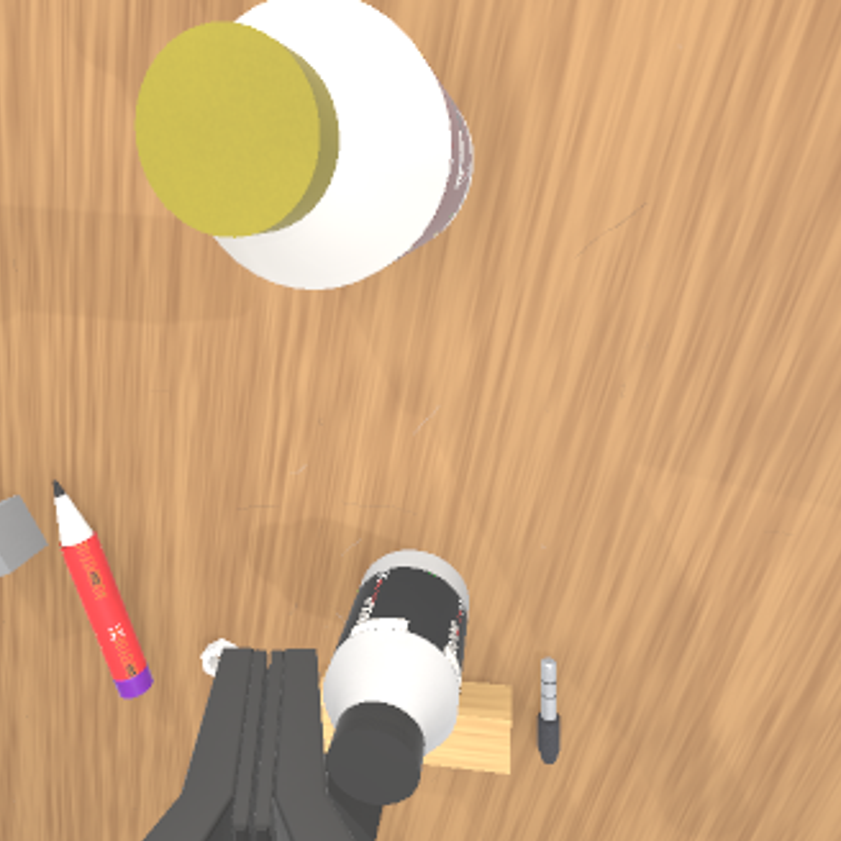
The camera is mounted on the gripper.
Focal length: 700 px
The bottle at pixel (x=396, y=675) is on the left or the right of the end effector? right
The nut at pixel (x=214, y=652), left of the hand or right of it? left
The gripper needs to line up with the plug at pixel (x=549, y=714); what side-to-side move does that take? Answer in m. right: 0.102 meters
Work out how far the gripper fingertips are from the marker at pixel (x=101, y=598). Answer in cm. ~24.9 centimeters
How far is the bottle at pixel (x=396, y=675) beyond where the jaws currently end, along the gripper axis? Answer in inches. ~3.2 inches
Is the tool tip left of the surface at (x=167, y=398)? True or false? false
